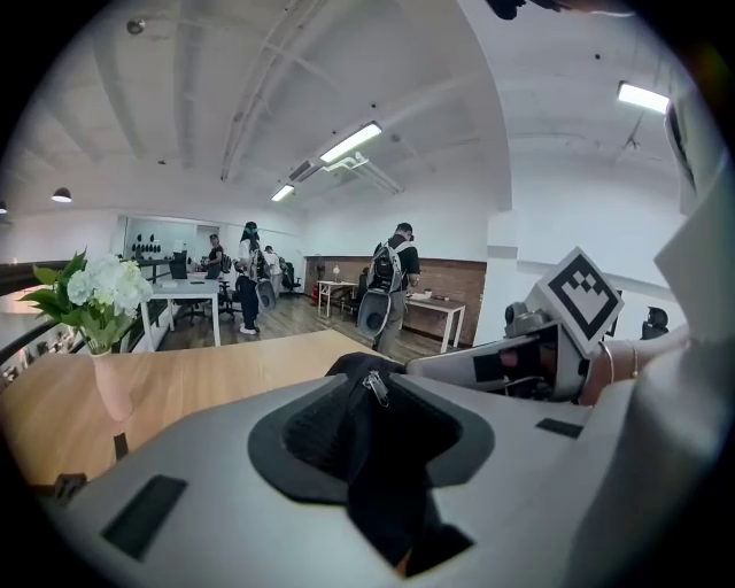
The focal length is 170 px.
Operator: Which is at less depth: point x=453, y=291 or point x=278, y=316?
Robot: point x=453, y=291
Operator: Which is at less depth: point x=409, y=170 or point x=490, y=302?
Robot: point x=490, y=302
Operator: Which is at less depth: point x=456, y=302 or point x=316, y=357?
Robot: point x=316, y=357
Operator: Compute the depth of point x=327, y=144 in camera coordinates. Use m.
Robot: 2.56 m
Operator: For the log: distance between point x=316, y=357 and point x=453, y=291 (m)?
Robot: 2.68 m
